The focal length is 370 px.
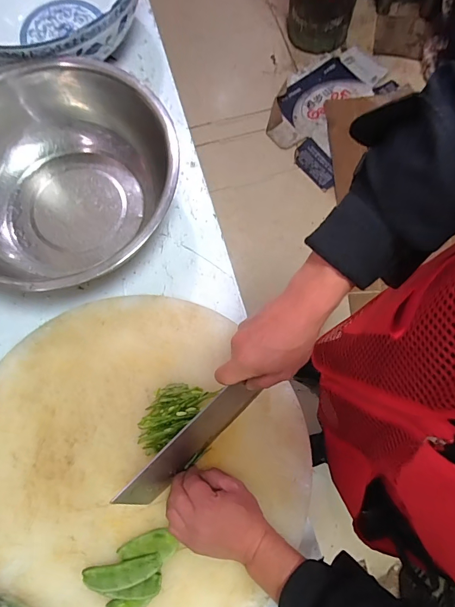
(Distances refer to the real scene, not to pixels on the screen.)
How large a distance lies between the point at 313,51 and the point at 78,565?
2.359m

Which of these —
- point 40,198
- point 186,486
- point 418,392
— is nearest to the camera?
point 418,392

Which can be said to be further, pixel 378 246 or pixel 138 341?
pixel 138 341

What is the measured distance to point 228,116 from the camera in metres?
1.937

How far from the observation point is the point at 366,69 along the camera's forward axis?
2001 millimetres

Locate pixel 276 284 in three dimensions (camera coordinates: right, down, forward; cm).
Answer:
(20.8, -6.7, 155.7)

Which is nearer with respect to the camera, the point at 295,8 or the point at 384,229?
the point at 384,229

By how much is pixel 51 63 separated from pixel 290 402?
24.89 inches

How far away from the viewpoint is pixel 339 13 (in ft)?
6.310

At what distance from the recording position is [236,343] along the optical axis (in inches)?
15.28

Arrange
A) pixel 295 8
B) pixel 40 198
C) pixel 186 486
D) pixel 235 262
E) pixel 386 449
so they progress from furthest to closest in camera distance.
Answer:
pixel 295 8, pixel 235 262, pixel 40 198, pixel 186 486, pixel 386 449

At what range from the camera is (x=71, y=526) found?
1.460 ft

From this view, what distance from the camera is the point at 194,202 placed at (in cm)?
66.8

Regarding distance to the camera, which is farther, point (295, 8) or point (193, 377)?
point (295, 8)

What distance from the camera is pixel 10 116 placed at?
65.2cm

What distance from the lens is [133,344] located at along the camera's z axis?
523mm

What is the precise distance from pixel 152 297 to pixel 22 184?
1.140ft

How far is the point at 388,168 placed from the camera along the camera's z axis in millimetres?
306

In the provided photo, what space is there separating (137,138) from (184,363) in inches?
14.72

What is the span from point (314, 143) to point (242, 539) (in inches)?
70.44

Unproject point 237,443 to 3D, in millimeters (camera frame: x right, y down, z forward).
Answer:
(14, 184, 459)

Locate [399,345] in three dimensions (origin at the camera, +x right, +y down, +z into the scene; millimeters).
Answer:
(160, 41, 336)

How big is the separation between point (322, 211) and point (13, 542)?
1.543 m
